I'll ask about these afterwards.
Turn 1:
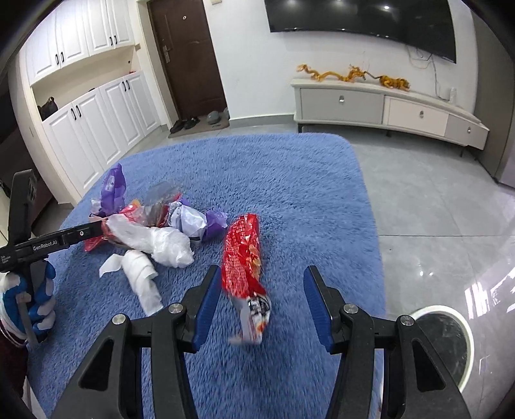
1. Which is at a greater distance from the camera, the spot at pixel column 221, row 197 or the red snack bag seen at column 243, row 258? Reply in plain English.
The spot at pixel column 221, row 197 lies farther out.
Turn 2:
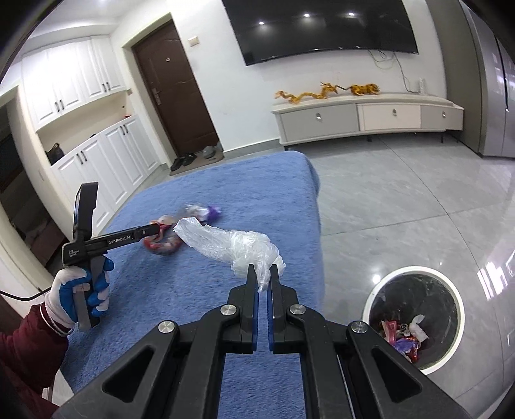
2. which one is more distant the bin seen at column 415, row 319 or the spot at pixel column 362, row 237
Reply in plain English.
Looks like the spot at pixel column 362, row 237.
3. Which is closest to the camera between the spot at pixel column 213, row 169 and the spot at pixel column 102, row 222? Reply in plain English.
Going with the spot at pixel column 213, row 169.
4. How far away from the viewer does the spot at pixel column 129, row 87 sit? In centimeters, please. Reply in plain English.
The spot at pixel column 129, row 87 sits about 172.0 cm away.
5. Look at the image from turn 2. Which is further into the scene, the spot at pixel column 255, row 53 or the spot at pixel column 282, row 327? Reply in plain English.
My answer is the spot at pixel column 255, row 53.
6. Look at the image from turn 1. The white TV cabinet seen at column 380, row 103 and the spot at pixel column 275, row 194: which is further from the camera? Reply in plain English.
The white TV cabinet seen at column 380, row 103 is farther.
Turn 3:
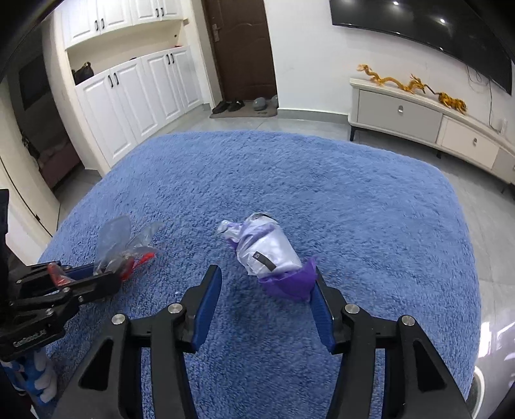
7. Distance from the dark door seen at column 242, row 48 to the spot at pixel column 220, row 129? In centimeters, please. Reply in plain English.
That's roughly 114.5 cm.
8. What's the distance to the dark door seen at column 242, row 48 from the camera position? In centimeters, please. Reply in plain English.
It's roughly 162.9 cm from the lens.
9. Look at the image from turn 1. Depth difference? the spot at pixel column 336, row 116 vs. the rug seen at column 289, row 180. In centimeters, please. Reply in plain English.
Around 93.5 cm, I think.
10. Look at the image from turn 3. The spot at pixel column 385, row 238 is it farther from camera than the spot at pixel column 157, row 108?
No.
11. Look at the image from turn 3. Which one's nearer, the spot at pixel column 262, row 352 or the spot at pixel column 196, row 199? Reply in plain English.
The spot at pixel column 262, row 352, I think.
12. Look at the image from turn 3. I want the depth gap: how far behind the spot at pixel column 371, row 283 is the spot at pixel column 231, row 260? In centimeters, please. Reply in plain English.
Something like 3.0 cm.
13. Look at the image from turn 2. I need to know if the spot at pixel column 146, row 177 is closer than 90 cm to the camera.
No.
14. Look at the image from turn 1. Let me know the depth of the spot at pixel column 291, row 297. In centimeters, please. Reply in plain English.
The camera is 13.8 cm from the spot at pixel column 291, row 297.
